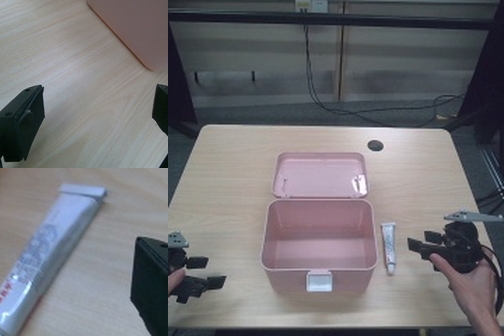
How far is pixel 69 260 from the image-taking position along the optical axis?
8.19 inches

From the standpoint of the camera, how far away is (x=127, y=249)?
8.18 inches

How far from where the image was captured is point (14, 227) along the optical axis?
0.225 metres

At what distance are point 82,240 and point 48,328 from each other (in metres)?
0.062

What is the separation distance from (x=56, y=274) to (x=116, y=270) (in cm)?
3.8

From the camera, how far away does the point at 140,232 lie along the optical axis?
0.212m

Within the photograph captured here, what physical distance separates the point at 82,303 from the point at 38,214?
75mm

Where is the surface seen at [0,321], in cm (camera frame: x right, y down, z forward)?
(-4.7, 3.9, 17.2)

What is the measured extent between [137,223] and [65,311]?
0.075 meters

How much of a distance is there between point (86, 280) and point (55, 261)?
2.3 cm

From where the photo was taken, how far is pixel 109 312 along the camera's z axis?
0.191 meters

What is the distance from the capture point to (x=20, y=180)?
245 millimetres

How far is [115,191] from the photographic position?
228 mm

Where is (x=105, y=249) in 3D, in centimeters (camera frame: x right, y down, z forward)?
(1.3, -0.2, 20.9)

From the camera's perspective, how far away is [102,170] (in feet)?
0.783

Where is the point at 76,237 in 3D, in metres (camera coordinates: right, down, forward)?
(-0.005, -0.010, 0.208)

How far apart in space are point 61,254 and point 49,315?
0.038 meters

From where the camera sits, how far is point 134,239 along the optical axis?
21.0cm
